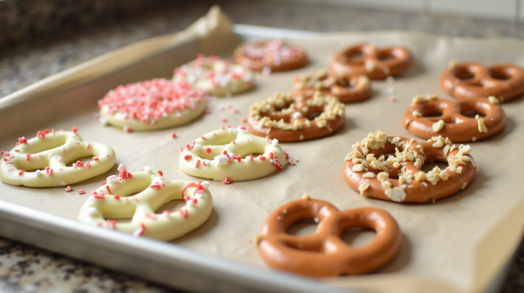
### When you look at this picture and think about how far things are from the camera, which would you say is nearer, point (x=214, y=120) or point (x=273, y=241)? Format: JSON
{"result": "point (x=273, y=241)"}

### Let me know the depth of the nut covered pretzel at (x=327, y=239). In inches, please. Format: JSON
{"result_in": 15.0}

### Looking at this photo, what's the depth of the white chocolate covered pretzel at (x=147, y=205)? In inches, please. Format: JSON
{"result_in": 16.4}

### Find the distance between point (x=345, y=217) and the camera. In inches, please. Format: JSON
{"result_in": 15.6}

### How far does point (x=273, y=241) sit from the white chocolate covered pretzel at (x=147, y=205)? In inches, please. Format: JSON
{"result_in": 3.0}

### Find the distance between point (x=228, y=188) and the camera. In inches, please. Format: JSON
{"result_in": 17.7}

